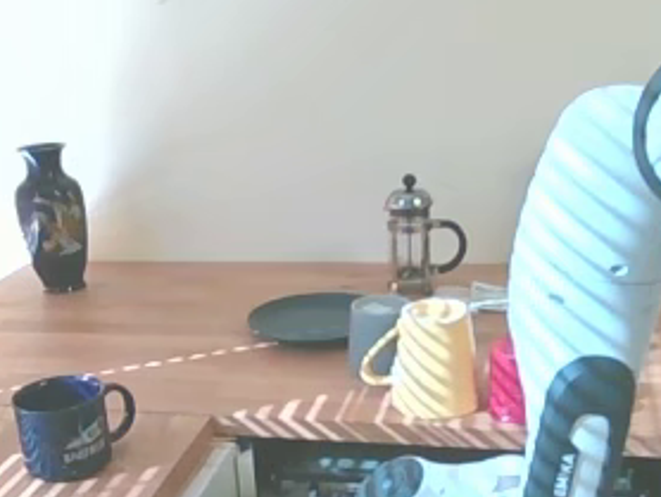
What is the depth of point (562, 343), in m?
0.639
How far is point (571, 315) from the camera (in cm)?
63.5
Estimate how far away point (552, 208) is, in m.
0.617
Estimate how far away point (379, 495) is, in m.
0.790
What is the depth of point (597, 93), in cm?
60.6
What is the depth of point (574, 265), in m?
0.619
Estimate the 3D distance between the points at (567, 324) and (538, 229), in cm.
6.7
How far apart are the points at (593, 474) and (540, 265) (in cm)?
14.9
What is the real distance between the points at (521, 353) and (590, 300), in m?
0.062
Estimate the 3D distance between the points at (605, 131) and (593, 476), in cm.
23.2
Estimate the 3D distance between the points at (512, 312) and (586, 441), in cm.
10.5
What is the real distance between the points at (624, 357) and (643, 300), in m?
0.040
